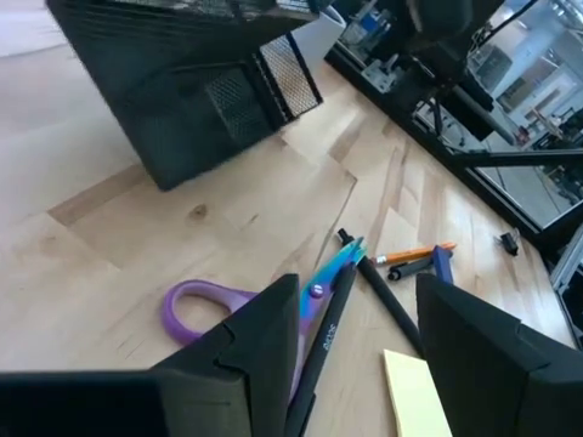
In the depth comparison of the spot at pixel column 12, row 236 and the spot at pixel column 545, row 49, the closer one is the spot at pixel column 12, row 236.
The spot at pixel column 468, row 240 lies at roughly 491 mm from the camera.
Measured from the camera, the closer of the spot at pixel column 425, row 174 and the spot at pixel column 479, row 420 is the spot at pixel column 479, row 420.
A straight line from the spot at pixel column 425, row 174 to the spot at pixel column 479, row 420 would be 527 mm long.
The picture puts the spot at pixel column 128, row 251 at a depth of 210 mm.
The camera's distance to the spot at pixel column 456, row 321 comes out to 76 mm.
